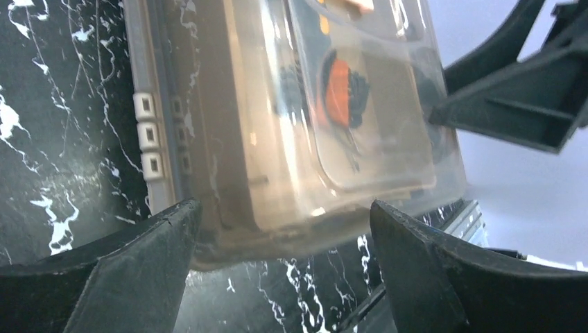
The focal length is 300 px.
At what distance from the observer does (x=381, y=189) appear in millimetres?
181

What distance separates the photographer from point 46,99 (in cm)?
25.2

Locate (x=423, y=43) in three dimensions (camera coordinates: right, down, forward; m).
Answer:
(0.106, -0.100, 0.235)

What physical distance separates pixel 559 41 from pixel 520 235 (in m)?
0.684

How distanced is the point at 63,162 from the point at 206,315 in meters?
0.194

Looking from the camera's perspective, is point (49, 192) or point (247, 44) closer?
point (247, 44)

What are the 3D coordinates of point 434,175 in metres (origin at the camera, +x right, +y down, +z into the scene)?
(0.106, 0.005, 0.217)

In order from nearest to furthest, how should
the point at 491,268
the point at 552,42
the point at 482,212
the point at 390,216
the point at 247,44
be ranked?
the point at 491,268 < the point at 390,216 < the point at 247,44 < the point at 552,42 < the point at 482,212

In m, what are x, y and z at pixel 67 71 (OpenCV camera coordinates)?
(-0.198, -0.087, 0.265)

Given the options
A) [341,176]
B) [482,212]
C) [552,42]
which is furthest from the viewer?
[482,212]

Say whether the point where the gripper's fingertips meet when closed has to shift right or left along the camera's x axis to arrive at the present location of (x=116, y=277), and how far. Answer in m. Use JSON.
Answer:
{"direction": "left", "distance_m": 0.042}

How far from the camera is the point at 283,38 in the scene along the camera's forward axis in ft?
0.485

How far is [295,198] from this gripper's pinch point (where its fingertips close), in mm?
13

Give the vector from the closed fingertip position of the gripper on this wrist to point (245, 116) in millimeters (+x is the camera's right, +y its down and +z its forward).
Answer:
(-17, -42, -10)

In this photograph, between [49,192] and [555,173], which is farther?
[555,173]

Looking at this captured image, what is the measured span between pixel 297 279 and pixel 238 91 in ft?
0.979

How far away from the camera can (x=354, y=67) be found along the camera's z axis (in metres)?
0.185

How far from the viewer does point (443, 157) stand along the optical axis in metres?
0.226

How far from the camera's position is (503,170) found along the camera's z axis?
680 millimetres

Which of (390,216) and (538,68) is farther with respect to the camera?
(538,68)

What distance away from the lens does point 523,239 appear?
0.695 meters

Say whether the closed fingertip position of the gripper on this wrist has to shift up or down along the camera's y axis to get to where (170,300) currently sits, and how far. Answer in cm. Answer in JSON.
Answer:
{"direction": "down", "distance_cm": 3.1}

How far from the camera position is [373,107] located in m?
0.189

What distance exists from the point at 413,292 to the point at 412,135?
0.135 metres

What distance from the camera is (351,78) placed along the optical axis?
0.597 feet

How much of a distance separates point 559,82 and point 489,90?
0.038 metres

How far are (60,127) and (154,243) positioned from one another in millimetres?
226
